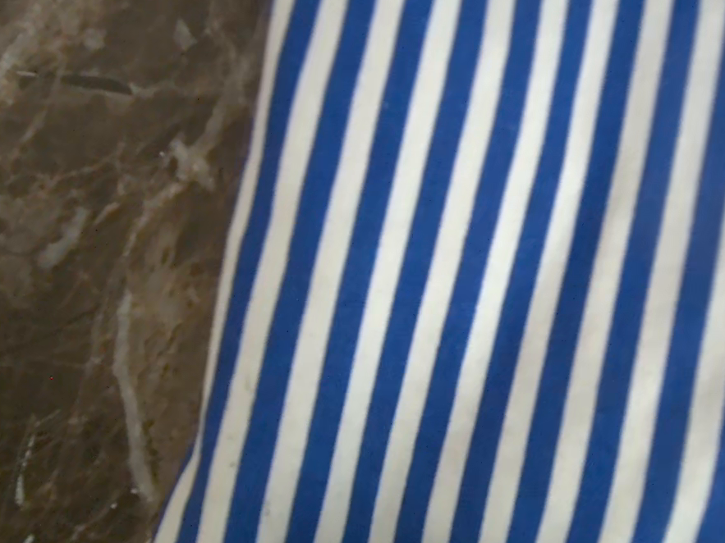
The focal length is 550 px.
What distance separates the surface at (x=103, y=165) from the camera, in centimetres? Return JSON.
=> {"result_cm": 13}
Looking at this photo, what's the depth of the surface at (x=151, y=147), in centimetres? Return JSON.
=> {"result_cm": 13}
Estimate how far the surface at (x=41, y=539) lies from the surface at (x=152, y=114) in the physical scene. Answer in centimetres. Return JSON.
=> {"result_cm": 9}
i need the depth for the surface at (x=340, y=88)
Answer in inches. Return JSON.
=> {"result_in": 4}
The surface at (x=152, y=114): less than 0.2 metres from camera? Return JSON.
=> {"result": true}
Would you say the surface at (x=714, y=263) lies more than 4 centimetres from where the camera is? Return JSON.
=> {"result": true}
